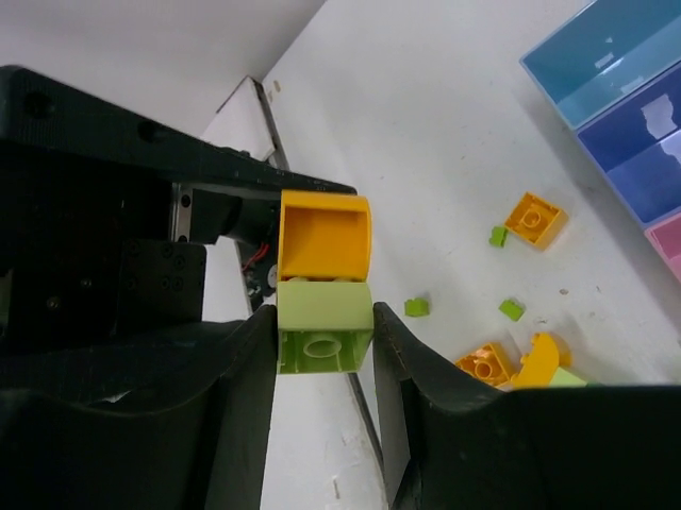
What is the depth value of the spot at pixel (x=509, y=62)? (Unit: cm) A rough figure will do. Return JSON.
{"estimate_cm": 38}
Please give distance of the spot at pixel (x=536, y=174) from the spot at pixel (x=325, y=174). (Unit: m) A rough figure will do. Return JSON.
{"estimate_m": 0.26}
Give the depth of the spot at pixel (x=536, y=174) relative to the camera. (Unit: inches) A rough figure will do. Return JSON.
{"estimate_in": 13}
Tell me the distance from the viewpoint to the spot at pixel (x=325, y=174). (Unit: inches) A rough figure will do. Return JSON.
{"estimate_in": 20}
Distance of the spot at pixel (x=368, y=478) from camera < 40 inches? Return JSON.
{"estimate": true}
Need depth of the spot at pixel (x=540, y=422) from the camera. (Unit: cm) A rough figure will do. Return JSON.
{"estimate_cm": 3}
